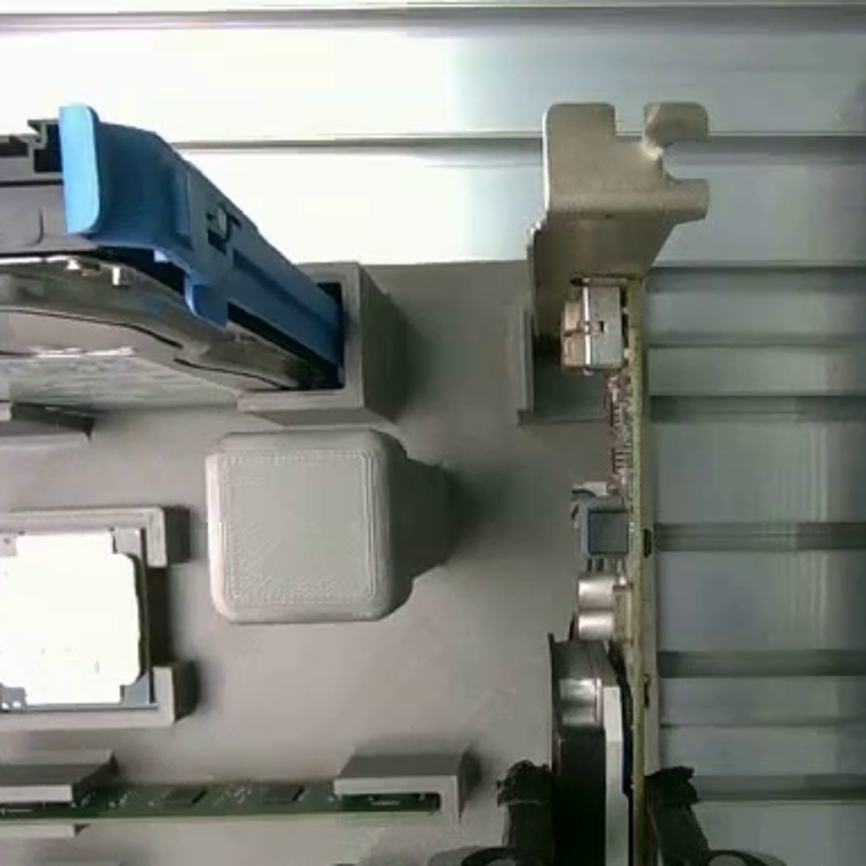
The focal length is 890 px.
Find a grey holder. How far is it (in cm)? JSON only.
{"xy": [328, 521], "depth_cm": 13.2}
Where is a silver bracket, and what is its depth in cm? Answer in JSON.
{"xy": [613, 204], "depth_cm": 12.5}
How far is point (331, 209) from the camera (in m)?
0.27
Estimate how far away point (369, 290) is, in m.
0.24
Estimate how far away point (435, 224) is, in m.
0.27
